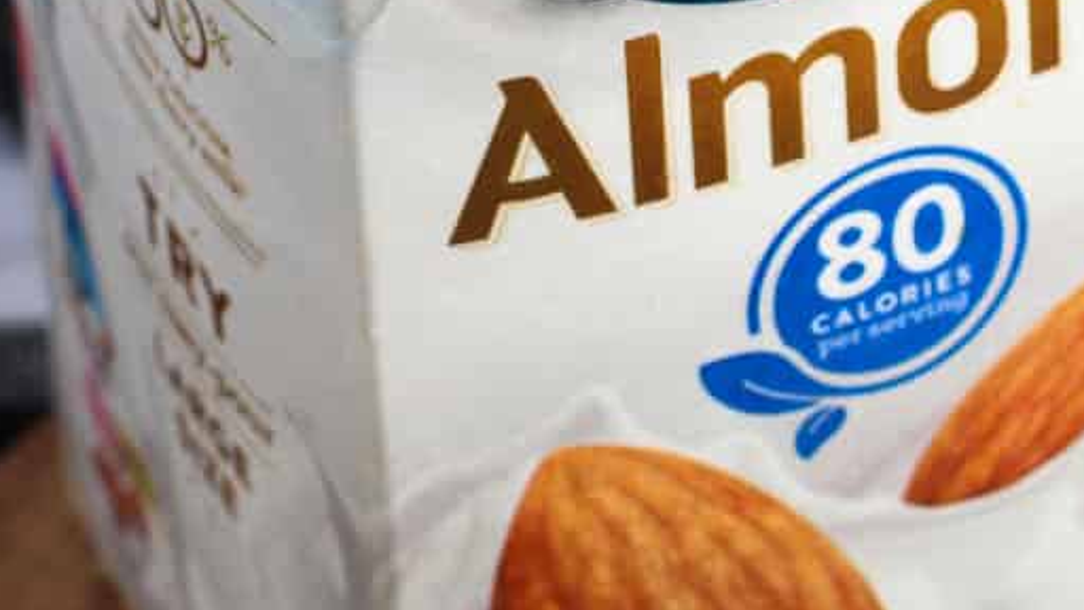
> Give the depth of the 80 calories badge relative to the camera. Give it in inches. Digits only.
26.8
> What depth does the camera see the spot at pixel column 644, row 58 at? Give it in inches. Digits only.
25.6
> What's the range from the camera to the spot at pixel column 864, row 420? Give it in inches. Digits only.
27.1
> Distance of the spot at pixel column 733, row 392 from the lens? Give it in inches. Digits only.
26.8
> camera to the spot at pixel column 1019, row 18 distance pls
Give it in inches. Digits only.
26.4
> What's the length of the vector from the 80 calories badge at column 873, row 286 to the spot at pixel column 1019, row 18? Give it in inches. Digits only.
1.3
